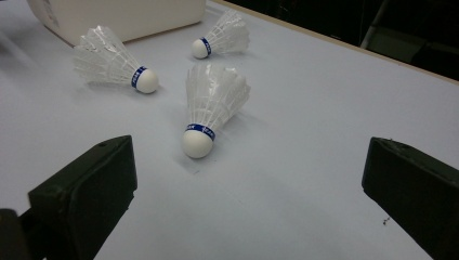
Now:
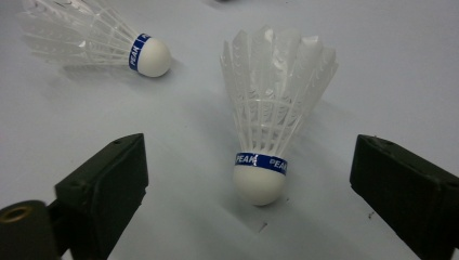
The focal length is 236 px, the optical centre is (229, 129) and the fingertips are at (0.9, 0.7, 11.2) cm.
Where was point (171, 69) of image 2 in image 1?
[157, 90]
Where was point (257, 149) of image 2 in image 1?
[197, 122]
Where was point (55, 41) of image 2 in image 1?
[91, 63]
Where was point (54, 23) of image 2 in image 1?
[93, 53]
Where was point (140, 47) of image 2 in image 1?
[140, 72]
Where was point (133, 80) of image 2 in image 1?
[132, 94]
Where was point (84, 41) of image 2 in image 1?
[108, 66]
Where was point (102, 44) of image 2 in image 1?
[117, 69]
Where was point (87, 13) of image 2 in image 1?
[113, 51]
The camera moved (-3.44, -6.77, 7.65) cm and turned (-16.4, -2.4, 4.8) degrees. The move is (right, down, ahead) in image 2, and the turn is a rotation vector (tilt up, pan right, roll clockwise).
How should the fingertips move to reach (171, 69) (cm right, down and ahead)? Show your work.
Same point in image 1: (157, 90)
Lens distortion: small
Corrected for the turn = (157, 90) rotated by (16.4, 2.4, -4.8) degrees = (156, 23)
Disparity in y = 23 - 69 = -46 px
Pixels from centre = 23 - 129 = -106 px
Depth = (focal length * move down - pixels from centre * move ahead) / disparity = (236 * (-6.77) - (-106) * 7.65) / (-46) = (-1597.72 - (-810.9)) / (-46) = -786.82 / (-46) = 17.1 cm
Right of the camera = (x - centre x) * depth / focal length = (171 - 229) * 17.1 / 236 = -4.2 cm
Down from the camera = (y - centre y) * depth / focal length = (69 - 129) * 17.1 / 236 = -4.3 cm
Offset = (right, down, depth) - fingertips = (-4.2, -4.3, 17.1) - (0.9, 0.7, 11.2) = (-5.1, -5.0, 5.9) cm
Would closing now pinch that exact spot? no
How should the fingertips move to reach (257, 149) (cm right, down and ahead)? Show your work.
Same point in image 1: (197, 122)
Lens distortion: small
Corrected for the turn = (197, 122) rotated by (16.4, 2.4, -4.8) degrees = (202, 55)
Disparity in y = 55 - 149 = -94 px
Pixels from centre = 55 - 129 = -74 px
Depth = (focal length * move down - pixels from centre * move ahead) / disparity = (236 * (-6.77) - (-74) * 7.65) / (-94) = (-1597.72 - (-566.1)) / (-94) = -1031.62 / (-94) = 11.0 cm
Right of the camera = (x - centre x) * depth / focal length = (257 - 229) * 11.0 / 236 = 1.3 cm
Down from the camera = (y - centre y) * depth / focal length = (149 - 129) * 11.0 / 236 = 0.9 cm
Offset = (right, down, depth) - fingertips = (1.3, 0.9, 11.0) - (0.9, 0.7, 11.2) = (0.4, 0.2, -0.2) cm
Would closing now pinch that exact spot? yes
